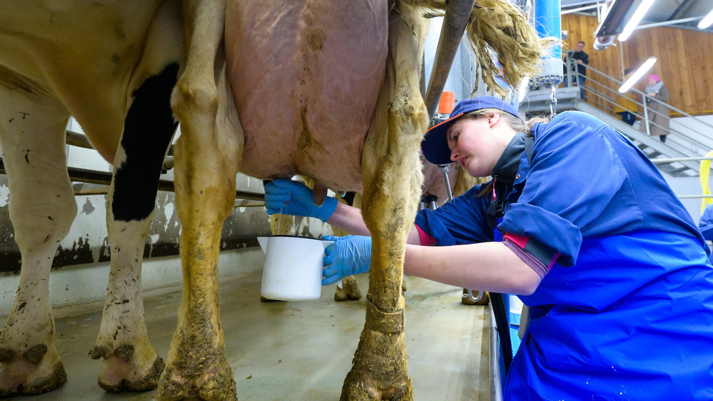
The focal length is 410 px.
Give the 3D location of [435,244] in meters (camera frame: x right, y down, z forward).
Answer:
(0.34, 0.19, 1.79)

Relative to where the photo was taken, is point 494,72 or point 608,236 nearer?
point 608,236

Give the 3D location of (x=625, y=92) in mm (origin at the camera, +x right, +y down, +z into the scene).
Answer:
(8662, -3482, 13234)

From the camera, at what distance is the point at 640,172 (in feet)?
4.00

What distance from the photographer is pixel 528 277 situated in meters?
1.10

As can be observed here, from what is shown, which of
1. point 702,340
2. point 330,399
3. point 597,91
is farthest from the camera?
point 597,91

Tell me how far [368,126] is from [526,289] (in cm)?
71

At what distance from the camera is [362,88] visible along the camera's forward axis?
51.4 inches

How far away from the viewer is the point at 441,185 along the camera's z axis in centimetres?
386

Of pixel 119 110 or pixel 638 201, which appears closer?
pixel 638 201

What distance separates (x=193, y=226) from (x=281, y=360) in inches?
34.7

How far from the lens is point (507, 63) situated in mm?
1335

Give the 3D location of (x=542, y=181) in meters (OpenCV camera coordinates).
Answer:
(0.51, -0.05, 1.13)

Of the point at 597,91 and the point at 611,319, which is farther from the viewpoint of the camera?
the point at 597,91

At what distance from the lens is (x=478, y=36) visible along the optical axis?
1361 mm

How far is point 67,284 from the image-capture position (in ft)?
8.81

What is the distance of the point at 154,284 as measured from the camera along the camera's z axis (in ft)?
10.9

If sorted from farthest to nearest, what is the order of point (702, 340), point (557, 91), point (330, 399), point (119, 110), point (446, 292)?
1. point (557, 91)
2. point (446, 292)
3. point (119, 110)
4. point (330, 399)
5. point (702, 340)

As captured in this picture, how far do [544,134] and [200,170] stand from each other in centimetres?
106

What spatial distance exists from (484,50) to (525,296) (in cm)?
84

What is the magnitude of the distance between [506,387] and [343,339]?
3.08 ft

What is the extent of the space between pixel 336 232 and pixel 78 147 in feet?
7.05

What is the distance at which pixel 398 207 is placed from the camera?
1.25 metres
